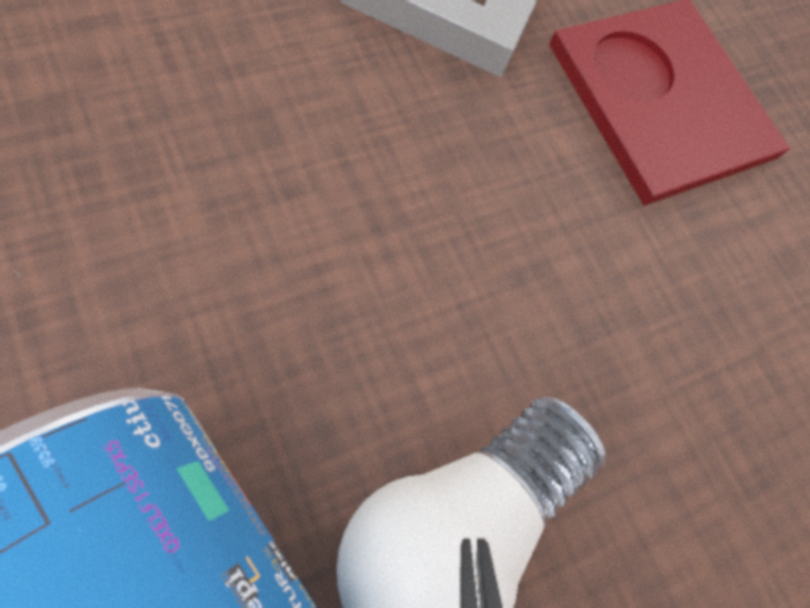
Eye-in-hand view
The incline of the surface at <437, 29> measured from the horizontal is 90 degrees.
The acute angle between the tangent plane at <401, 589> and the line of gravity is 61 degrees.
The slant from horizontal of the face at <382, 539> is 43 degrees.
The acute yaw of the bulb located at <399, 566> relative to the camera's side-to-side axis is 41 degrees.
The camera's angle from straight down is 23 degrees.
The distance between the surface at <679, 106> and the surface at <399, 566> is 20.3 cm.
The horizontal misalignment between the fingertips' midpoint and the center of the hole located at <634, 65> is 19.9 cm.
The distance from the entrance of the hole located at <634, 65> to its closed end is 0.4 cm.
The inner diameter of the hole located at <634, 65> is 3.4 cm.
